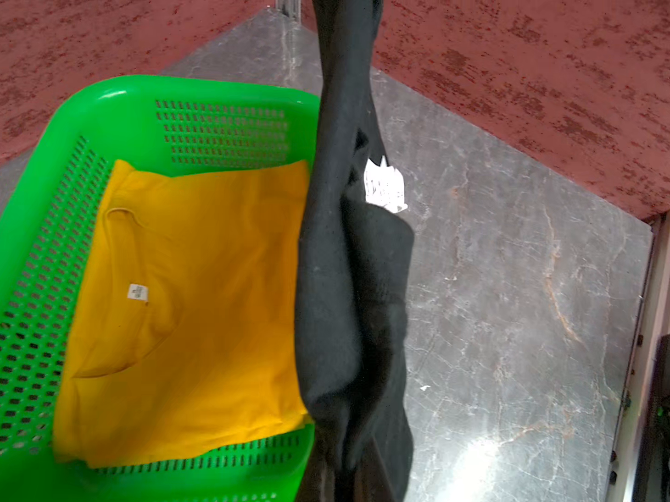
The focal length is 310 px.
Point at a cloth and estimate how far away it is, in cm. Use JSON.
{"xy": [180, 379], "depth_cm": 26.8}
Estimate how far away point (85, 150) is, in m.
0.284
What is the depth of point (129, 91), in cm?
30.3
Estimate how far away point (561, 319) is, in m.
0.363
